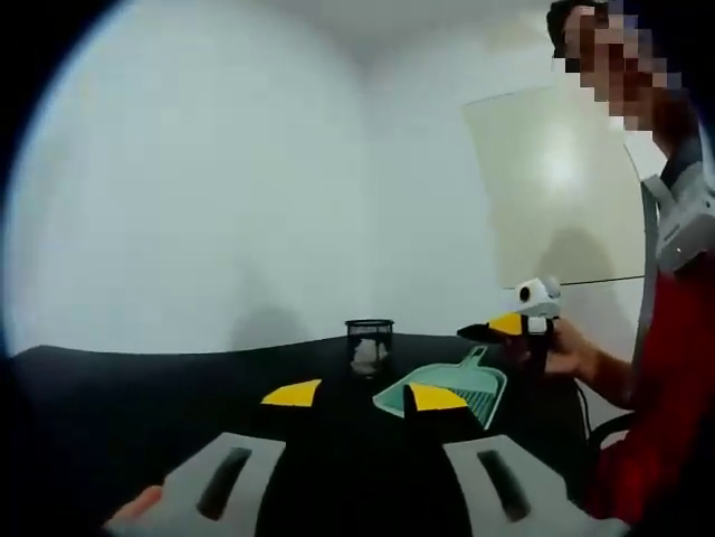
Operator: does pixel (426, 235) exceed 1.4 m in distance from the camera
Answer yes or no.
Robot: no
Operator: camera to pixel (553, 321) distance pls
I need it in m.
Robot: 0.269 m
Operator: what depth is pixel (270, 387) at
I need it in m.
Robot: 0.310 m
